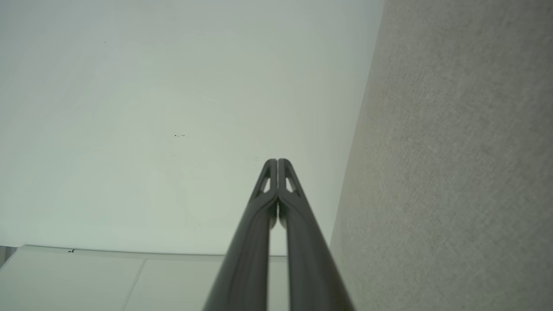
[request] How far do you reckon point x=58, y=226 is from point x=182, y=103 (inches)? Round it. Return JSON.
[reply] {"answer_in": 36}
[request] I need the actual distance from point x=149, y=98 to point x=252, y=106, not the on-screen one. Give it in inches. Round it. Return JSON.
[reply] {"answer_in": 12}
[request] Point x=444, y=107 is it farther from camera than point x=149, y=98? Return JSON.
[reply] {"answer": false}
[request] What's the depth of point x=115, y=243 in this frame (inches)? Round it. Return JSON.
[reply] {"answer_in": 39}
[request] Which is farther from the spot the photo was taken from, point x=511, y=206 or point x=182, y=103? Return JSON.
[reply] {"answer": "point x=182, y=103"}
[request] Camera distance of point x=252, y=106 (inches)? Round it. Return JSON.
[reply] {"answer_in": 25}
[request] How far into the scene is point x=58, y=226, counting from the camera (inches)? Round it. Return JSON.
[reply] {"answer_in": 36}
